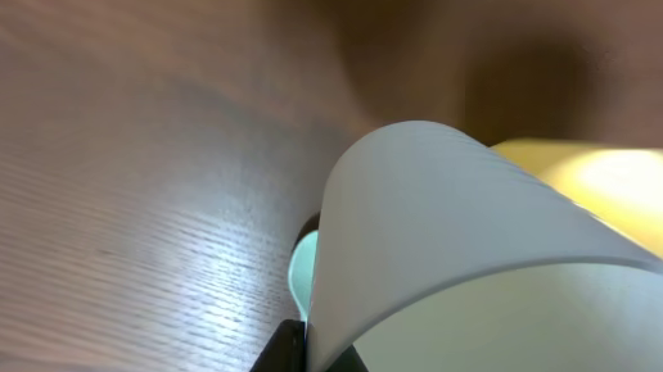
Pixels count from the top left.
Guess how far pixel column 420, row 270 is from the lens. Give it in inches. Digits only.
2.9

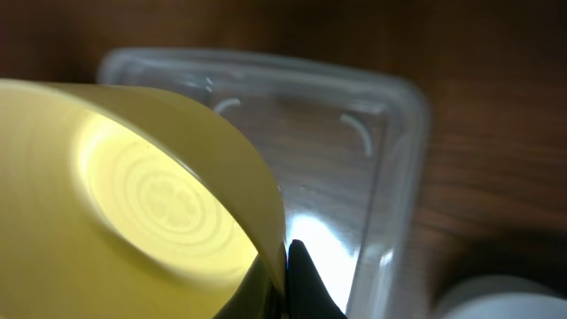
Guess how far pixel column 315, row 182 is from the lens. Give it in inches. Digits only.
9.6

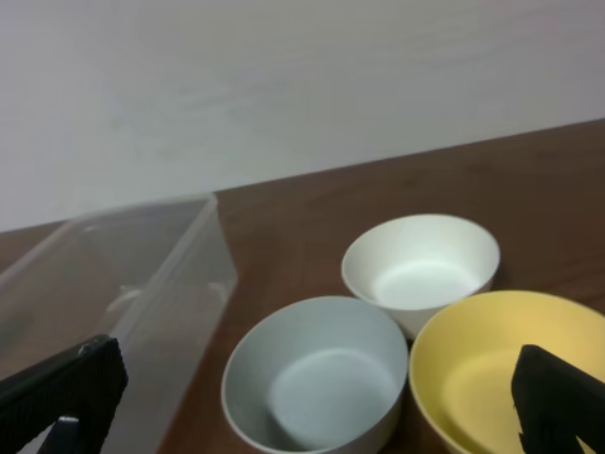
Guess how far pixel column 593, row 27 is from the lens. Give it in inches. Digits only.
18.5

